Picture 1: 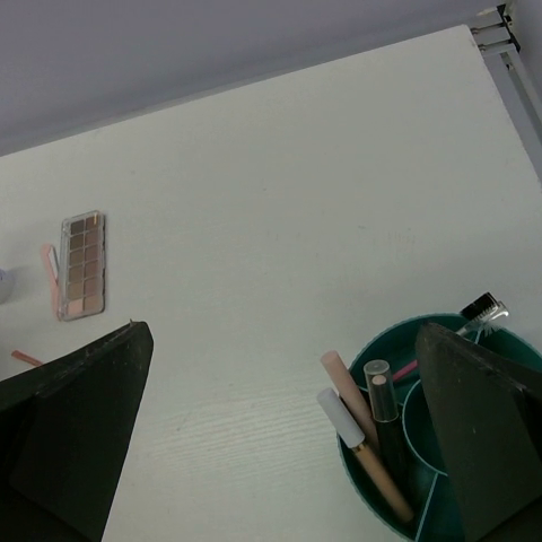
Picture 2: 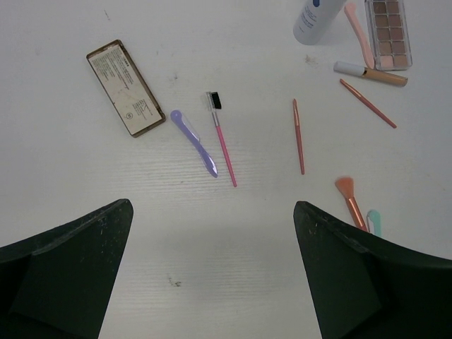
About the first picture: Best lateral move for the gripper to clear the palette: right.
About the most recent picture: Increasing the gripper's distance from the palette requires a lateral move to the left.
